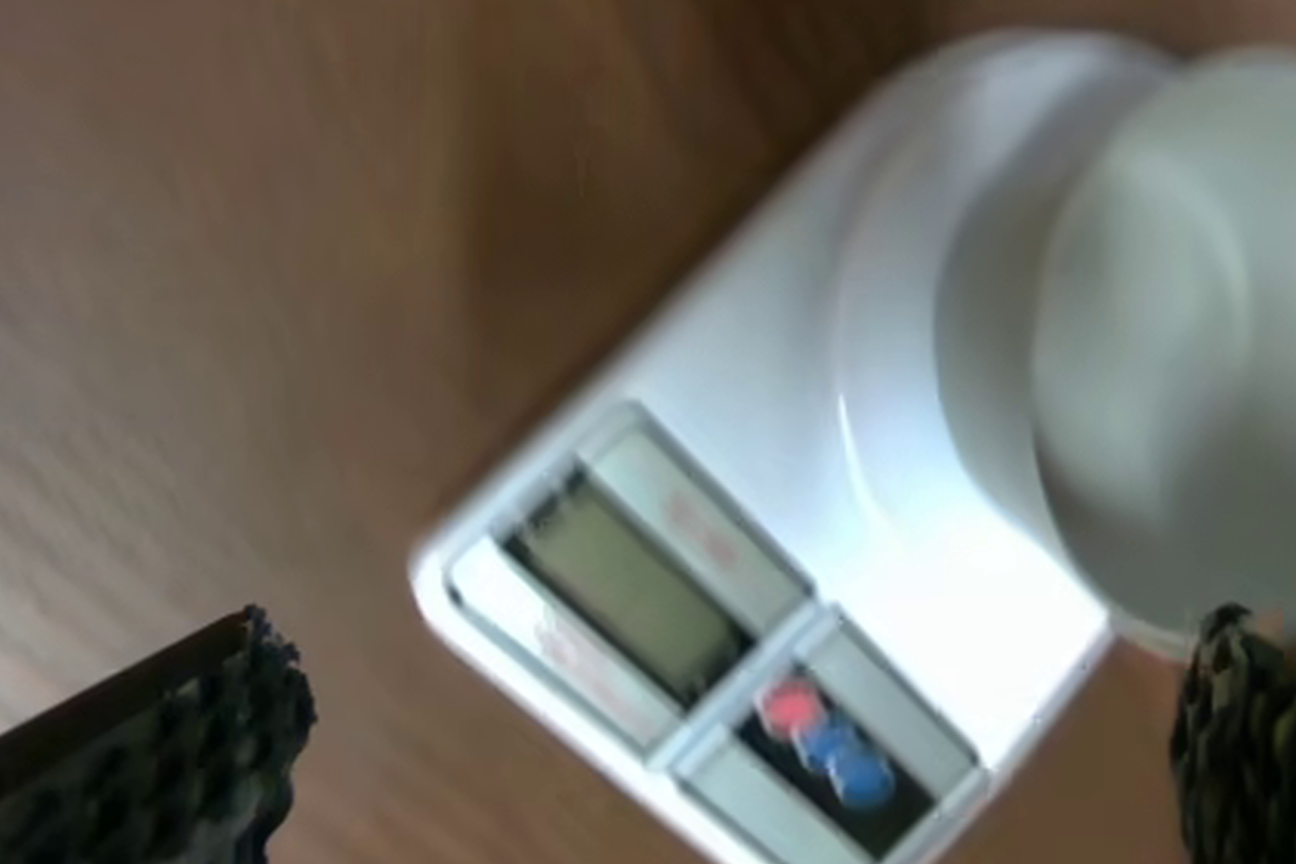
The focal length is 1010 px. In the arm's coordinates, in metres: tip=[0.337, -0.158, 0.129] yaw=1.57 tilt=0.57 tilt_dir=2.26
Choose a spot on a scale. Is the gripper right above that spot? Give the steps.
Scale: at (831, 476)
Spot straight below the gripper: (461, 432)
Error right in the picture ≈ 0.077 m
Error up in the picture ≈ -0.012 m
Picture right, in the arm's axes = (cos(yaw), sin(yaw)) = (cos(1.57), sin(1.57)) = (0.001, 1.000)
Picture up, in the arm's axes = (-sin(yaw), cos(yaw)) = (-1.000, 0.001)
Move = error right * picture right + error up * picture up = 0.077 * (0.001, 1.000) + (-0.012) * (-1.000, 0.001) = (0.012, 0.077) m
Goal = tip + move = (0.337, -0.158) + (0.012, 0.077) = (0.349, -0.081) m
Distance to move = sqrt(0.012^2 + 0.077^2) = 0.078 m
Lined up (within 0.02 m)? 0.078 >= 0.02, so no
